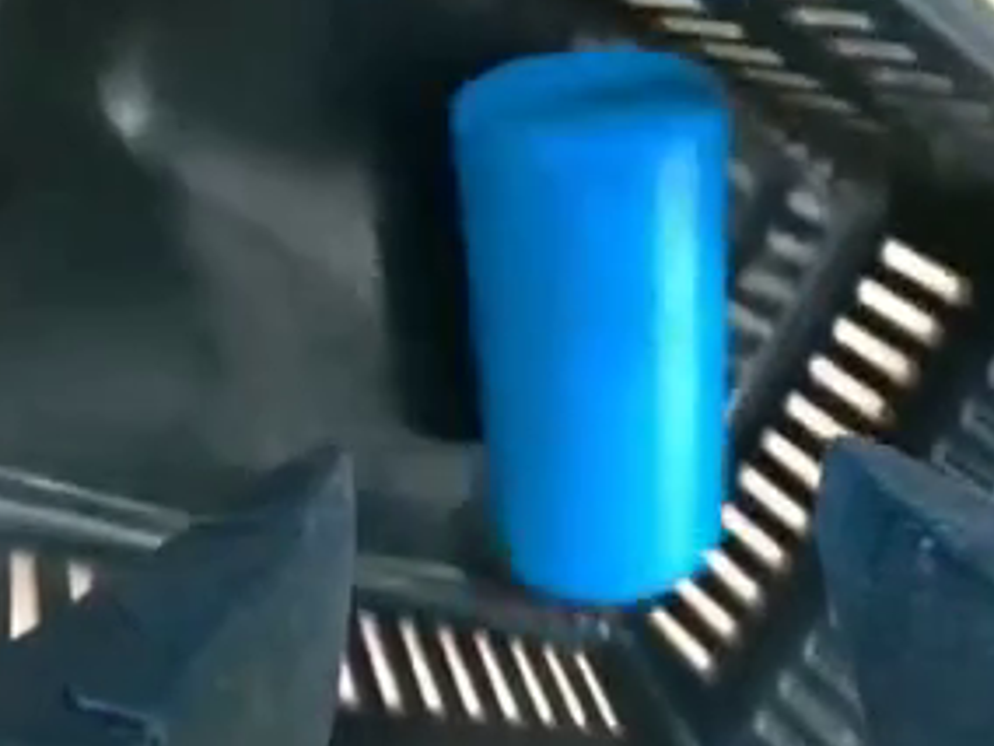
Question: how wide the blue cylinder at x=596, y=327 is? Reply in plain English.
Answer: A gripper closing on the blue cylinder at x=596, y=327 needs an opening of about 3.3 centimeters.

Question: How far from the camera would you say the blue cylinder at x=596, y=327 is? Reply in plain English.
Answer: The blue cylinder at x=596, y=327 sits 13.4 centimeters from the camera.

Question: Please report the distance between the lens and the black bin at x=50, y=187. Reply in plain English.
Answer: Along the camera's viewing axis, the black bin at x=50, y=187 is 12.2 centimeters out.

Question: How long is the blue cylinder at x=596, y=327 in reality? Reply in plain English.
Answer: A ruler laid along the blue cylinder at x=596, y=327 would read about 7.1 centimeters.

